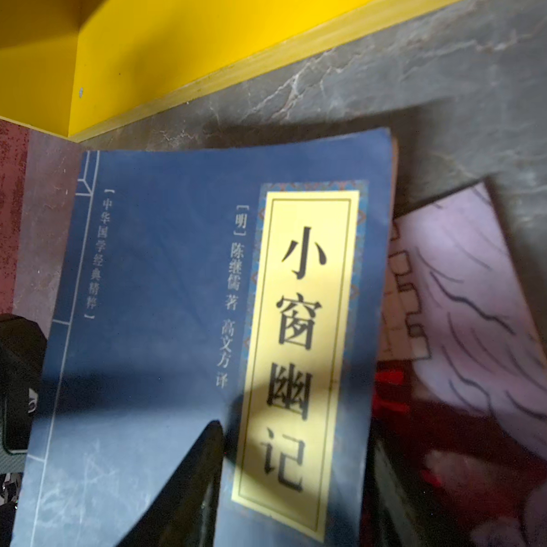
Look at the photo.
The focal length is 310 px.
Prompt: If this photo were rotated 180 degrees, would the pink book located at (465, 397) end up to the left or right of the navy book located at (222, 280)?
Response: left

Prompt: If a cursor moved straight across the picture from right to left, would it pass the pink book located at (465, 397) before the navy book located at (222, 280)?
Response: yes

